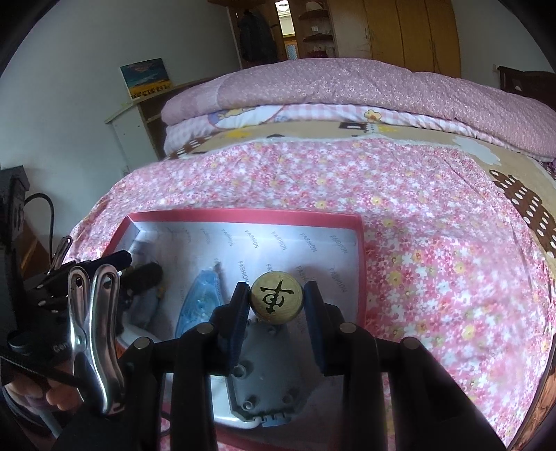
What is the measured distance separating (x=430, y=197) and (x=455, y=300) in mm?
160

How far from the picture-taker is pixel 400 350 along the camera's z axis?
63 millimetres

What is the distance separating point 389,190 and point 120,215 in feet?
1.492

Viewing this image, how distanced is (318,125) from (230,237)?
478mm

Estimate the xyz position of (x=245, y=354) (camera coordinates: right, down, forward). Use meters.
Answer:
(-0.021, 0.076, 0.119)

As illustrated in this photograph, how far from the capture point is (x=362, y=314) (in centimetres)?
11.6

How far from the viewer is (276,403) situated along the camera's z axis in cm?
9.6

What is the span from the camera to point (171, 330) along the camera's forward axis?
0.516ft

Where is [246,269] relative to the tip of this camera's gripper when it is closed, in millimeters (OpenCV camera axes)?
(-29, -6, 53)

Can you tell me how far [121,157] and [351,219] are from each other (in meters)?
1.673

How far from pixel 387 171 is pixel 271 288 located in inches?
10.48

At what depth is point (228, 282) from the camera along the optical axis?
0.178 metres

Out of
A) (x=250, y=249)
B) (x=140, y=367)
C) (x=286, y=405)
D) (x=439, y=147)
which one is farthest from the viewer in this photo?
(x=439, y=147)

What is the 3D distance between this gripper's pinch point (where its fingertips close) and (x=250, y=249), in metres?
0.074

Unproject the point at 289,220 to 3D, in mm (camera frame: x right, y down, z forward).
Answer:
(9, -11, 178)

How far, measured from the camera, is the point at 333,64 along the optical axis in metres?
0.491

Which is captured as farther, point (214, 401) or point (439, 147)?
point (439, 147)

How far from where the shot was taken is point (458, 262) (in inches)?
5.57

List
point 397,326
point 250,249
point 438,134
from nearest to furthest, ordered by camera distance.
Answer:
point 397,326
point 250,249
point 438,134

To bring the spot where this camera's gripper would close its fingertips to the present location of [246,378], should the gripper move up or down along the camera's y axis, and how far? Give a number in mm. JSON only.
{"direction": "down", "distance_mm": 52}

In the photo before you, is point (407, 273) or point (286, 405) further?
point (407, 273)

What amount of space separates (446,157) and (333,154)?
23.4 centimetres

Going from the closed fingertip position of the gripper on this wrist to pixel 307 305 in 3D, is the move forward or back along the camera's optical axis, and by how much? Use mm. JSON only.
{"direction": "back", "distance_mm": 25}

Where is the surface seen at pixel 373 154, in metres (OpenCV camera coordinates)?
(0.163, -0.136, 0.325)

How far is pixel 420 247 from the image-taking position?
0.159m

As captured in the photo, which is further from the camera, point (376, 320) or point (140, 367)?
point (376, 320)

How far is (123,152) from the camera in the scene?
3.860 ft
